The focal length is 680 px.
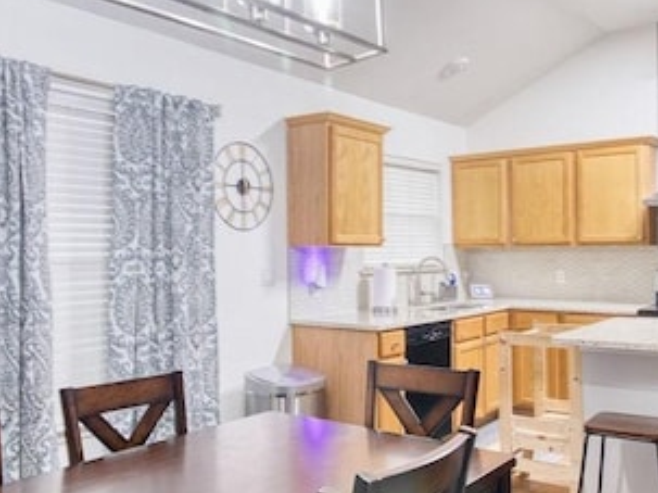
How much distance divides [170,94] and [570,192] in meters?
3.53

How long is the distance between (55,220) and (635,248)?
461 cm

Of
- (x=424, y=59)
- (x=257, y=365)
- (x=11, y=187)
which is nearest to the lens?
(x=11, y=187)

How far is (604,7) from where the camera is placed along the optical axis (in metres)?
5.26

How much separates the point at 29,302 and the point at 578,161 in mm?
4468

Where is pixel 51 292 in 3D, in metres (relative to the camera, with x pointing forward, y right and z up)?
(3.20, -1.30, -0.22)

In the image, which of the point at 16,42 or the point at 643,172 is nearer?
the point at 16,42

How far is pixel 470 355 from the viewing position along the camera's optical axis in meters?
5.27

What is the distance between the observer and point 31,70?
3114 millimetres

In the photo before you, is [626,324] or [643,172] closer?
[626,324]

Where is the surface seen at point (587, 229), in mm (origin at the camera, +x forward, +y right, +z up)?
(5662, 2155, 141)

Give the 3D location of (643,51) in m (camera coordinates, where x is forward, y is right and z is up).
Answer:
(5.72, 2.64, 1.63)

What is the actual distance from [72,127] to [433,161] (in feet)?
11.8

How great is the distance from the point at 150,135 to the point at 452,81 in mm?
2930

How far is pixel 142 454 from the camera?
7.04 ft

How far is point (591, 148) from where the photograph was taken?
5.64 meters

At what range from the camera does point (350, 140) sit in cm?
464

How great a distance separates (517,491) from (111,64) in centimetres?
328

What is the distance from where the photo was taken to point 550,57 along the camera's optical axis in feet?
19.7

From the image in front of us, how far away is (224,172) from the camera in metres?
4.20

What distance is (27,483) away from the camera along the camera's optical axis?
189 cm

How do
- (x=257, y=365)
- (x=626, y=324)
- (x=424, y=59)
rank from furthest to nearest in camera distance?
(x=424, y=59), (x=257, y=365), (x=626, y=324)

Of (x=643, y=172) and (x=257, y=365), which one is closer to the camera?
(x=257, y=365)
